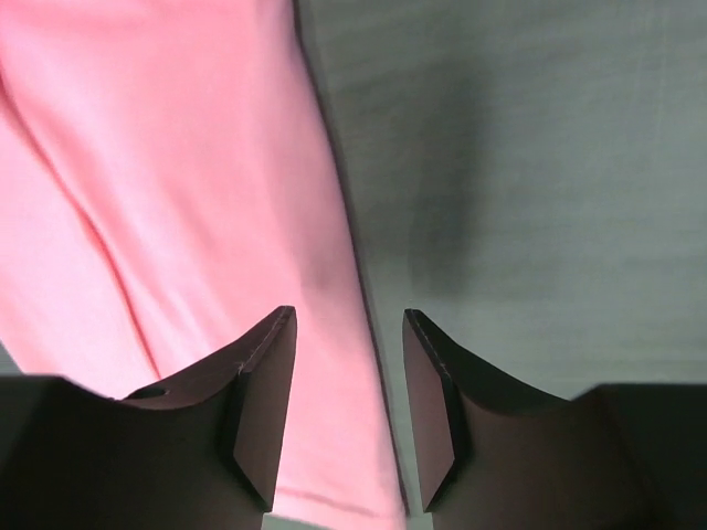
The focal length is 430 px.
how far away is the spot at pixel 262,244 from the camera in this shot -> Approximately 168 mm.
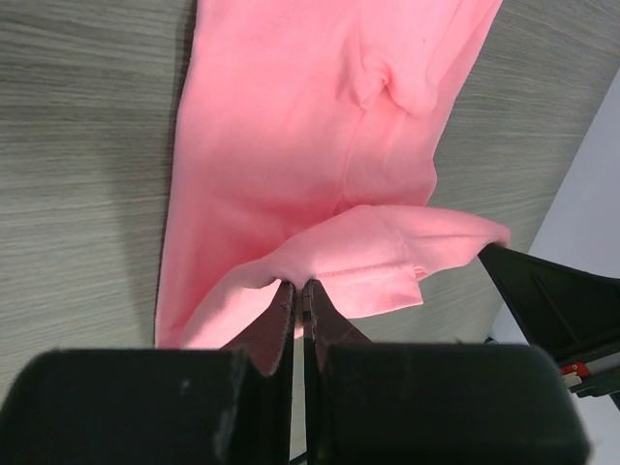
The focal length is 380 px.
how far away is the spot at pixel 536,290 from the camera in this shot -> Approximately 245 mm.
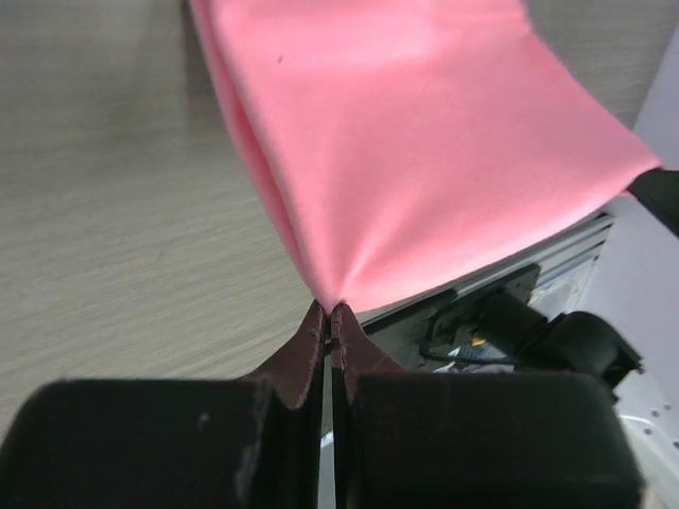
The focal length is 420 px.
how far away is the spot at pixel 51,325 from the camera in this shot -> Approximately 204 mm.
